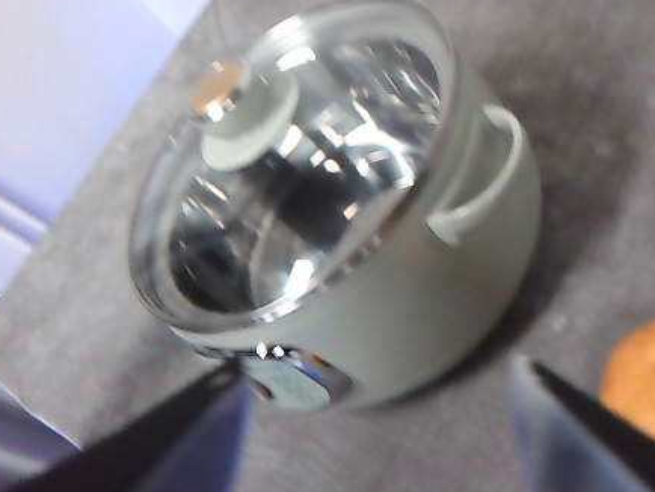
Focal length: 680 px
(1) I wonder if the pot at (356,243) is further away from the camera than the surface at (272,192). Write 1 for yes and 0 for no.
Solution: 0
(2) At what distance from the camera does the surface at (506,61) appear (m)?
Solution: 0.54m
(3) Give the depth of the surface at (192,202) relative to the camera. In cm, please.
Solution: 48cm
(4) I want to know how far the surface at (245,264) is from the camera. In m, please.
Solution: 0.49m
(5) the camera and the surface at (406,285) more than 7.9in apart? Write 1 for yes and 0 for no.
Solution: 1
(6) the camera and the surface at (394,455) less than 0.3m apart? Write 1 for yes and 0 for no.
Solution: 0
